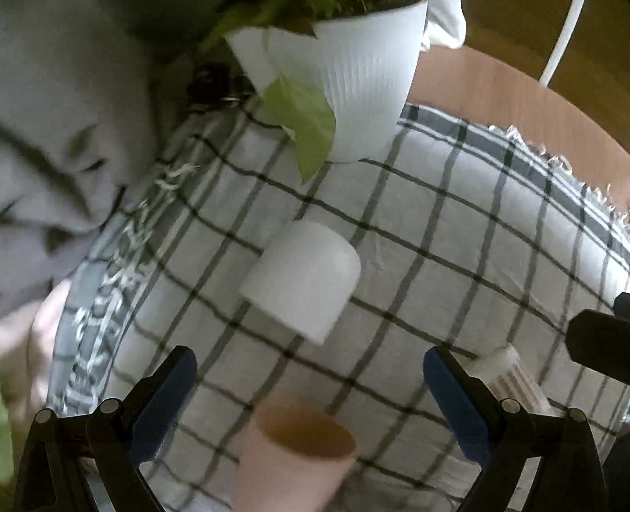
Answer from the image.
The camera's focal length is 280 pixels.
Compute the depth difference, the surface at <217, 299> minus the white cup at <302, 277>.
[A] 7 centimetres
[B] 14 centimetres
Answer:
A
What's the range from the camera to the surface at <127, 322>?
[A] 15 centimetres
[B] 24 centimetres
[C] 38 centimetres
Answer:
B
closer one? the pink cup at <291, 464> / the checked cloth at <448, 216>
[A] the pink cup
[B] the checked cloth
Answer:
A
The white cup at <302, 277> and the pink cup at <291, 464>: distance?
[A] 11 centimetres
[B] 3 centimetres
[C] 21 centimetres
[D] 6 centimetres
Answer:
A
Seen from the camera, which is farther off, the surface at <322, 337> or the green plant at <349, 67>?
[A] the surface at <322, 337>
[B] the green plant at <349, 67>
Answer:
A
